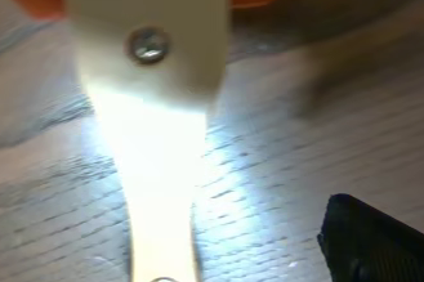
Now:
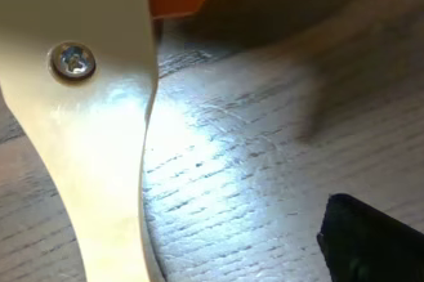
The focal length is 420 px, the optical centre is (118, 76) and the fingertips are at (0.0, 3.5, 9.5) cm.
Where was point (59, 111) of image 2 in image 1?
[130, 93]
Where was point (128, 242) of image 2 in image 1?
[178, 226]
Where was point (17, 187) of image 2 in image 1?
[66, 168]
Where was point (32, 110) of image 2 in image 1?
[105, 90]
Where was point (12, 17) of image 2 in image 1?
out of view
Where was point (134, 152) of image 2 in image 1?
[196, 138]
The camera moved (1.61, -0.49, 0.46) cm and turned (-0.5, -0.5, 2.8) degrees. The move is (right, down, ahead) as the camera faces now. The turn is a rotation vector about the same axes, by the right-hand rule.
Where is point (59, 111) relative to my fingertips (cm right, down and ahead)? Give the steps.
Match in image 1: (130, 93)
Lens distortion: small
With the camera's turn undone = (130, 93) rotated by (0.5, 0.5, -2.8) degrees = (134, 89)
Shift in x = 134 - 59 = 75 px
Pixels from centre = 134 - 118 = 16 px
Depth = (focal length * move right - pixels from centre * move ahead) / shift = (420 * 1.61 - 16 * 0.46) / 75 = (676.2 - 7.36) / 75 = 668.84 / 75 = 8.9 cm
Right of the camera = (x - centre x) * depth / focal length = (59 - 118) * 8.9 / 420 = -1.3 cm
Down from the camera = (y - centre y) * depth / focal length = (111 - 76) * 8.9 / 420 = 0.7 cm
From the fingertips = (right, down, depth) - fingertips = (-1.3, 0.7, 8.9) - (0.0, 3.5, 9.5) = (-1.3, -2.8, -0.6) cm
Between the fingers? no
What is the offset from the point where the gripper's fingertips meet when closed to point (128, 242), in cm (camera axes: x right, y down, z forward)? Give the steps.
Match in image 1: (178, 226)
Lens distortion: small
With the camera's turn undone = (178, 226) rotated by (0.5, 0.5, -2.8) degrees = (189, 219)
Shift in x = 189 - 128 = 61 px
Pixels from centre = 189 - 118 = 71 px
Depth = (focal length * move right - pixels from centre * move ahead) / shift = (420 * 1.61 - 71 * 0.46) / 61 = (676.2 - 32.66) / 61 = 643.54 / 61 = 10.5 cm
Right of the camera = (x - centre x) * depth / focal length = (128 - 118) * 10.5 / 420 = 0.2 cm
Down from the camera = (y - centre y) * depth / focal length = (242 - 76) * 10.5 / 420 = 4.2 cm
From the fingertips = (right, down, depth) - fingertips = (0.2, 4.2, 10.5) - (0.0, 3.5, 9.5) = (0.2, 0.7, 1.0) cm
Between the fingers? maybe
